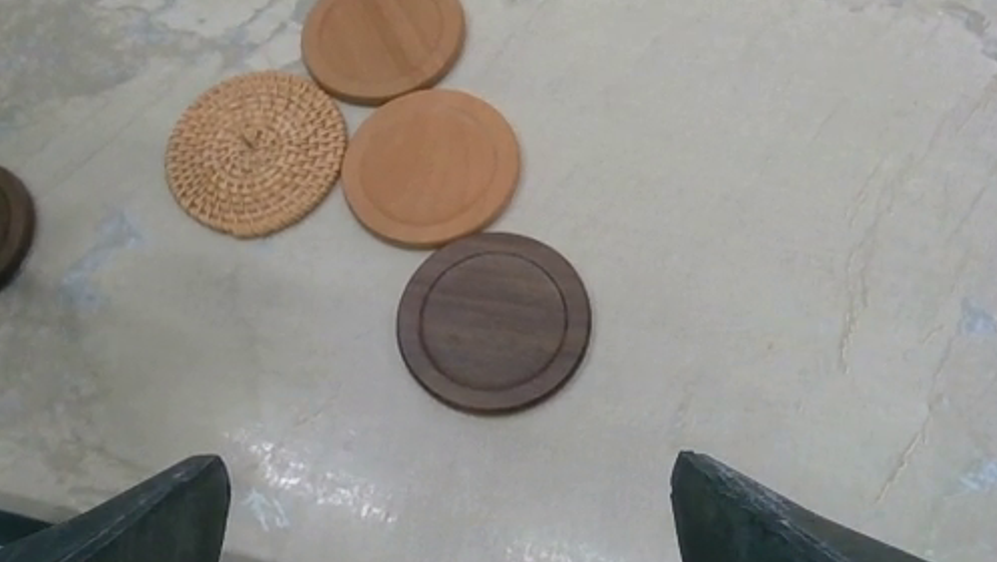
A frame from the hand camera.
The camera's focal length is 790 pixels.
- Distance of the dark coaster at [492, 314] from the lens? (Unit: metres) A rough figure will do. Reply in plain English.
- Seen from the camera, the dark coaster at [492, 314] lies at a depth of 0.37 m.
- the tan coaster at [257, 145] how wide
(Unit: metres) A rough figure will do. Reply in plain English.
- Width-wise, the tan coaster at [257, 145] comes in at 0.10 m.
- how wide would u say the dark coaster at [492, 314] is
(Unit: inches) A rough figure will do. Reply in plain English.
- Width-wise, the dark coaster at [492, 314] comes in at 4 in.
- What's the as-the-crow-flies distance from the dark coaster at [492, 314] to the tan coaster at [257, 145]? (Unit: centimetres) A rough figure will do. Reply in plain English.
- The tan coaster at [257, 145] lies at a distance from the dark coaster at [492, 314] of about 16 cm.
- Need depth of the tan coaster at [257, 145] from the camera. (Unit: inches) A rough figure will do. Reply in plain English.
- In this image, the depth of the tan coaster at [257, 145] is roughly 16 in.
